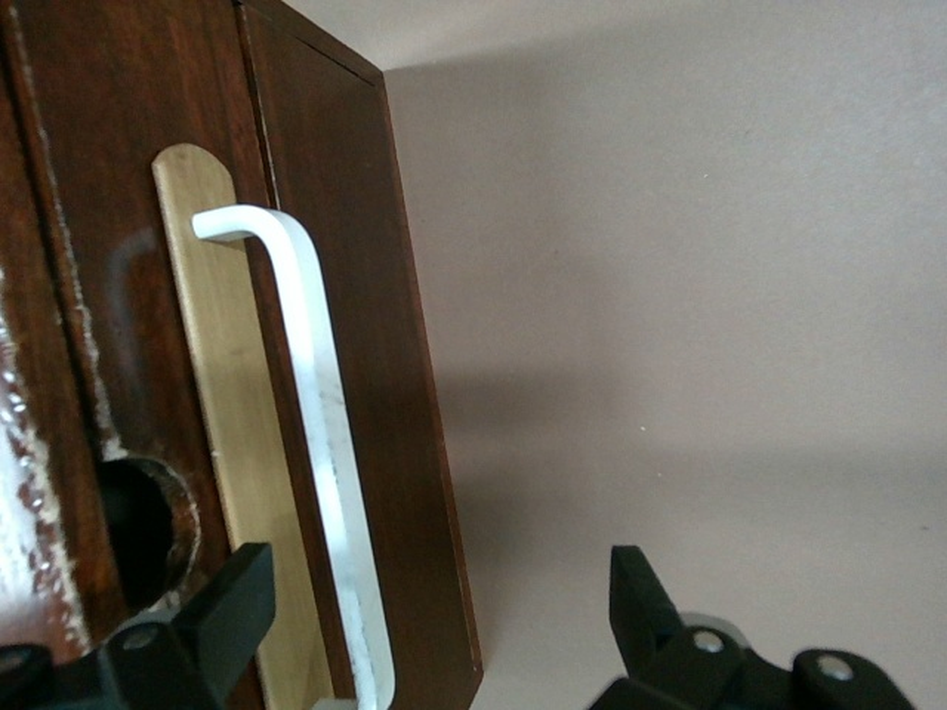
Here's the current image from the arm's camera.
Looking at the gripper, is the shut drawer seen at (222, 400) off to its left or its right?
left
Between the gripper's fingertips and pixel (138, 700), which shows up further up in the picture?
The gripper's fingertips.
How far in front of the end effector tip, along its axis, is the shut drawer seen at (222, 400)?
Approximately 0.6 cm.
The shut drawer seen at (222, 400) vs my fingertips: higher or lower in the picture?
Higher.
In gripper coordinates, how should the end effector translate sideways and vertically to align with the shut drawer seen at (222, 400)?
6.4 cm to the left, 5.1 cm up.
